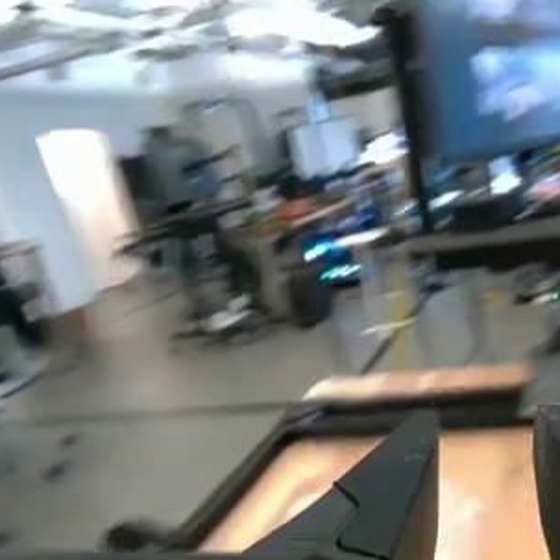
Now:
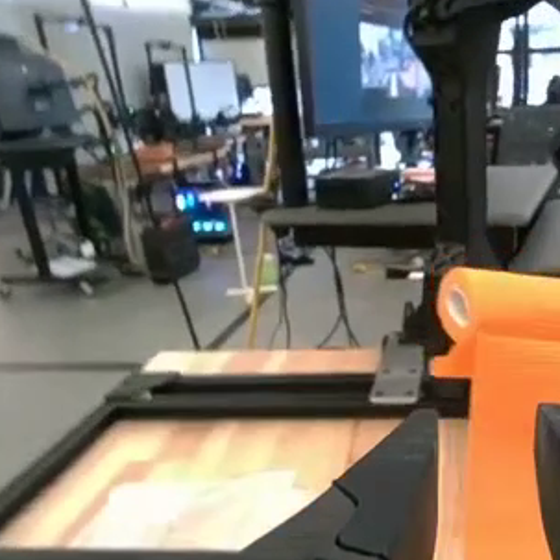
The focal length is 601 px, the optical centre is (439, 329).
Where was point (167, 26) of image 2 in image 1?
[291, 95]
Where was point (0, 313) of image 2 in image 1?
[173, 365]
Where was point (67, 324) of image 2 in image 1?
[226, 371]
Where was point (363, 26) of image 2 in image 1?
[484, 53]
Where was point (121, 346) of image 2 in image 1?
[275, 386]
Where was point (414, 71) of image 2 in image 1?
[538, 87]
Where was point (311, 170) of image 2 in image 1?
[435, 203]
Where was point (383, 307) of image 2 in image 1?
[513, 332]
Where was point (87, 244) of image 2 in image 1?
[237, 299]
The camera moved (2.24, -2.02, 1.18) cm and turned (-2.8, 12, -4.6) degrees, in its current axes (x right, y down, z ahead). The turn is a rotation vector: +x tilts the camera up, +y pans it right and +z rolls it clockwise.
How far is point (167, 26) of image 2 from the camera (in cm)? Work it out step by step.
In image 1: (291, 95)
Lens distortion: small
Without the rotation = (291, 95) rotated by (2.8, -12, 4.6) degrees = (166, 23)
Shift in y = 23 - 26 = -3 px, too small to triangulate
Depth ~ 461.5 cm
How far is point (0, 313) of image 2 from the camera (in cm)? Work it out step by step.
In image 1: (173, 365)
Lens distortion: too large to triangulate
Depth ~ 361.2 cm
